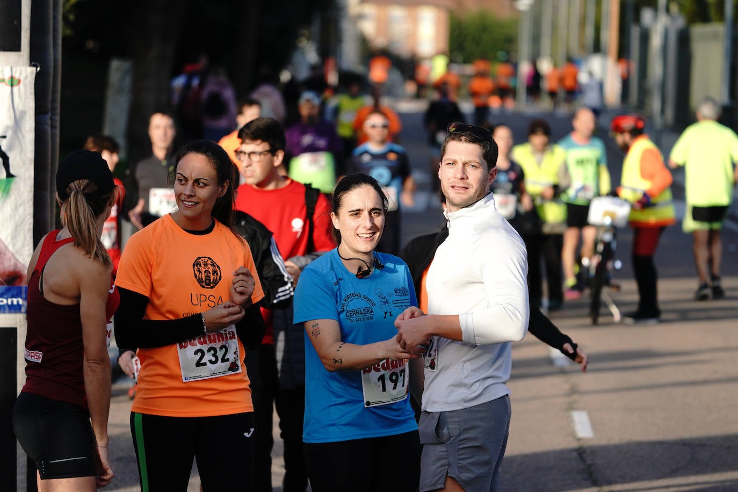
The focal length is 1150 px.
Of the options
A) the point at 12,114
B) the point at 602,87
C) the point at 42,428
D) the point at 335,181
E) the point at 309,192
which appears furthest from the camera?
the point at 602,87

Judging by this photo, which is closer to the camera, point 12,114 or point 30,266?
point 30,266

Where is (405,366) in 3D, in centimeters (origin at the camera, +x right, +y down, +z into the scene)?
(14, 45, 430)

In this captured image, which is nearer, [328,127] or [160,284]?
[160,284]

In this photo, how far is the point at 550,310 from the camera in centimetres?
1173

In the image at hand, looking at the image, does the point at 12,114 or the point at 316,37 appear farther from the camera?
the point at 316,37

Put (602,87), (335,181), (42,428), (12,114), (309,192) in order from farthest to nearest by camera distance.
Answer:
1. (602,87)
2. (335,181)
3. (309,192)
4. (12,114)
5. (42,428)

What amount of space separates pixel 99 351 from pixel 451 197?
139cm

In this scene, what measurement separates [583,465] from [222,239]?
3286 millimetres

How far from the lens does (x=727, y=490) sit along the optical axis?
20.9 ft

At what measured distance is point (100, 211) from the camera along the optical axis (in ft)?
13.9

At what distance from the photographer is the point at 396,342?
13.0ft

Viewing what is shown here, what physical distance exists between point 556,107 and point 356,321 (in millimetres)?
43477

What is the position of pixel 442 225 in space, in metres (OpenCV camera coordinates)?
(0.34, -0.09, 5.40)

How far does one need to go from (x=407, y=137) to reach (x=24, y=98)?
1196 inches

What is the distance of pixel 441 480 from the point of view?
13.8 feet

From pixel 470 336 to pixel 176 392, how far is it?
1.13 metres

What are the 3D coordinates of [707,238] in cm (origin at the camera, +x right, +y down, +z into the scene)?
(370, -9, 1259)

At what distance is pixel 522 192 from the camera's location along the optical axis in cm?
1105

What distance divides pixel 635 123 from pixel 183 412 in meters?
8.00

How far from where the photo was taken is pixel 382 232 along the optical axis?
438cm

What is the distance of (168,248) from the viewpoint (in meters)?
4.29

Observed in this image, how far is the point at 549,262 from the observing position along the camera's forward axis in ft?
38.5
